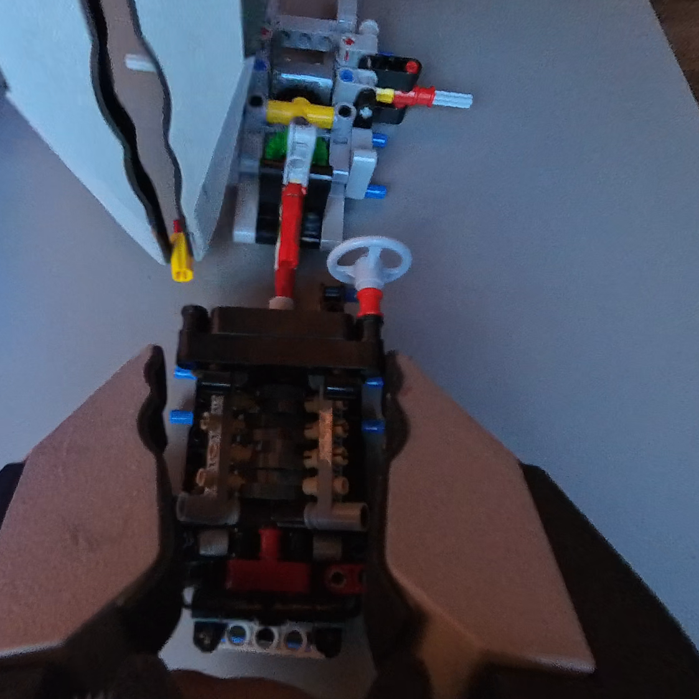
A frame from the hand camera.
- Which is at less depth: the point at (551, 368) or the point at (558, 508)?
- the point at (558, 508)
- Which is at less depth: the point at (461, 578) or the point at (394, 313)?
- the point at (461, 578)
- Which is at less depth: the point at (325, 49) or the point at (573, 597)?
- the point at (573, 597)
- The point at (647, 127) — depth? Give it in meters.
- about 0.242 m
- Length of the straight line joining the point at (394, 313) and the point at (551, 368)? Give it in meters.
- about 0.060 m
